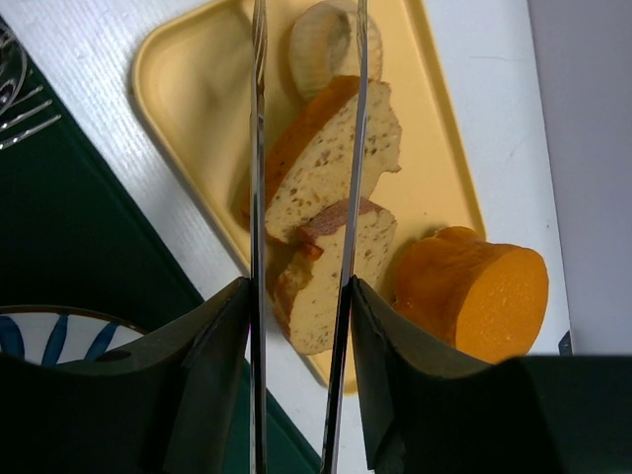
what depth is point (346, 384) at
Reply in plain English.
Its depth is about 33.6 centimeters.

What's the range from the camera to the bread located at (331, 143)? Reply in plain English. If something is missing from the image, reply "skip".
Its depth is about 22.2 centimeters.

